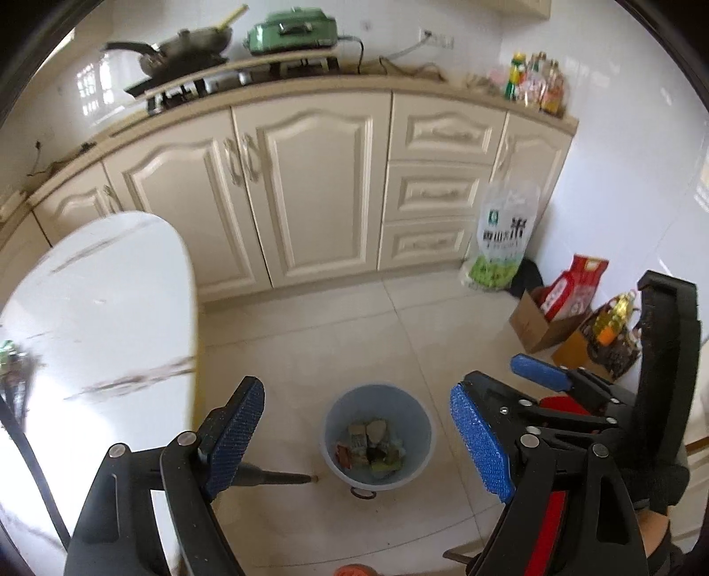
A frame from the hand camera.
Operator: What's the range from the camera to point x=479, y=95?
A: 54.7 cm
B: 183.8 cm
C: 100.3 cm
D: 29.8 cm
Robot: A
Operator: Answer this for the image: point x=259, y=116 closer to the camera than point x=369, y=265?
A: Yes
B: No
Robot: A
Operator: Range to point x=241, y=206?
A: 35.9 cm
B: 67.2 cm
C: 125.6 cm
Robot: B
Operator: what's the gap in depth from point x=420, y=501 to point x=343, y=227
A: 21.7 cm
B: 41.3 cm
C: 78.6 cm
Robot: A
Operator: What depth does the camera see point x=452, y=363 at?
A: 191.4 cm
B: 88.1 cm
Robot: B
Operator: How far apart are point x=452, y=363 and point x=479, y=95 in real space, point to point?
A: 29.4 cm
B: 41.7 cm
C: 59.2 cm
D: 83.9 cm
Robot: D
